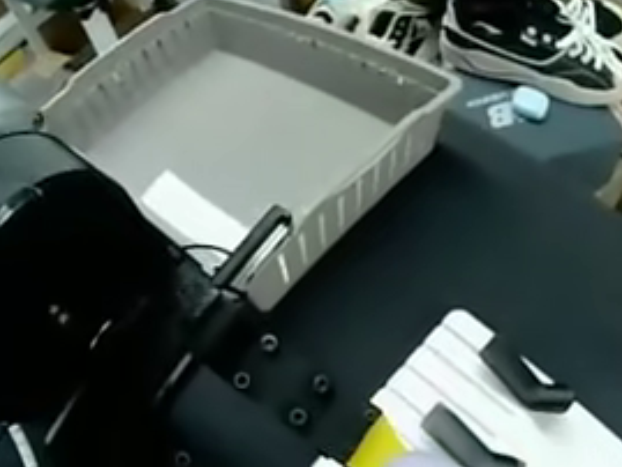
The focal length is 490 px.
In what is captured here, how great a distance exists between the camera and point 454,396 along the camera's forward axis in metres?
0.301

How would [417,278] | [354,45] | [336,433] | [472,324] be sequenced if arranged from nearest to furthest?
[336,433], [472,324], [417,278], [354,45]

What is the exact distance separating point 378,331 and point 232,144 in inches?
9.60

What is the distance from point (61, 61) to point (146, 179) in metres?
1.643

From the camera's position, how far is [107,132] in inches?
20.66

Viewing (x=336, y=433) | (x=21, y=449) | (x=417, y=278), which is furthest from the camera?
(x=417, y=278)

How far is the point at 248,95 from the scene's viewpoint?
516 mm

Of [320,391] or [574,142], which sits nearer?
[320,391]

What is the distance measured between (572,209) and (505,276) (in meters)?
0.101

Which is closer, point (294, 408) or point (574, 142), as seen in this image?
point (294, 408)

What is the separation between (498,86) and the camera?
658mm

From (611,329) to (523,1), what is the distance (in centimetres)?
51.5

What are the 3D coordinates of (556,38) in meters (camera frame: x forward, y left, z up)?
(0.585, -0.318, 0.296)

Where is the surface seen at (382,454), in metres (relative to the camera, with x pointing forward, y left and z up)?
(0.128, -0.020, -0.063)

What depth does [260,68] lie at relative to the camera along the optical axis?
54.2 cm

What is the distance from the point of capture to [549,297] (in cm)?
34.0

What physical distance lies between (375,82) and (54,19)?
1.893 m

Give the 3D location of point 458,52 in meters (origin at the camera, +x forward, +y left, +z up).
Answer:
(0.649, -0.197, 0.272)

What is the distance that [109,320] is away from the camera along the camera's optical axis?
0.136m

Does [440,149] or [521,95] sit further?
[521,95]

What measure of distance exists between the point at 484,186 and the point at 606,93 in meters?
0.369

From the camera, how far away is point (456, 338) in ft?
1.062

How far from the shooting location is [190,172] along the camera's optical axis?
46.4 cm
